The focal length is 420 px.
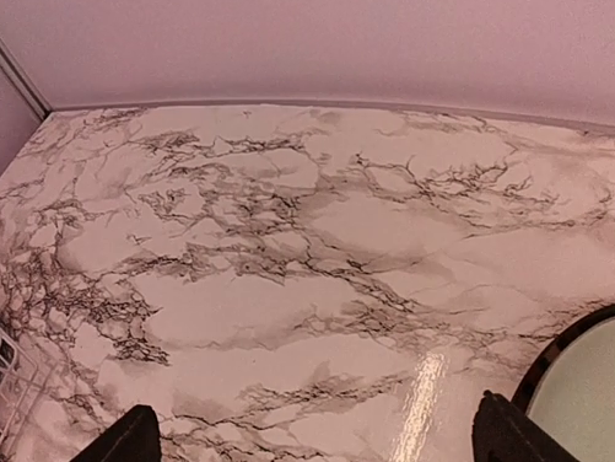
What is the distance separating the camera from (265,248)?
0.378 meters

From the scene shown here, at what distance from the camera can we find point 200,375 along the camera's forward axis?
12.67 inches

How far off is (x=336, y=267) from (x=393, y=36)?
0.237 m

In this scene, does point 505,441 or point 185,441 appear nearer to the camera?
point 505,441

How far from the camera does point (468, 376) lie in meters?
0.269

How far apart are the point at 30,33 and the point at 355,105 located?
576mm

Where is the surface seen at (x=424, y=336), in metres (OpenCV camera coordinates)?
(0.085, 0.077, 0.295)

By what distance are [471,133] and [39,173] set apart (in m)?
0.619

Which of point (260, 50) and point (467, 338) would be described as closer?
point (467, 338)

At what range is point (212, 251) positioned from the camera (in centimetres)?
39.2

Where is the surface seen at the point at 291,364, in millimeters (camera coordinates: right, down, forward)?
(-12, 101, 310)

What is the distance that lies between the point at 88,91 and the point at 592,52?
0.737m

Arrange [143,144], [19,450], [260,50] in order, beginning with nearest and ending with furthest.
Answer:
[19,450]
[260,50]
[143,144]

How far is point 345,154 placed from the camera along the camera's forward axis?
420 millimetres

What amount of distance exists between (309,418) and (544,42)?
0.381 metres

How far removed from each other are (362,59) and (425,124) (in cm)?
9.9

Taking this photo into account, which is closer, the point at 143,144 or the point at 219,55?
the point at 219,55

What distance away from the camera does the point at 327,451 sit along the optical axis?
265mm

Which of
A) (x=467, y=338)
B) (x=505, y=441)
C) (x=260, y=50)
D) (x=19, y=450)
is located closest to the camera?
(x=505, y=441)

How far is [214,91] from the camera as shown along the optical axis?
0.553 metres

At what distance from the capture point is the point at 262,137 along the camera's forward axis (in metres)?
0.470

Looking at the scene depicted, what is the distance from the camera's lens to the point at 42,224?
500 mm

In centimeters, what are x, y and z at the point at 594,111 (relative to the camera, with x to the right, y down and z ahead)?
(29.8, -12.1, 35.7)
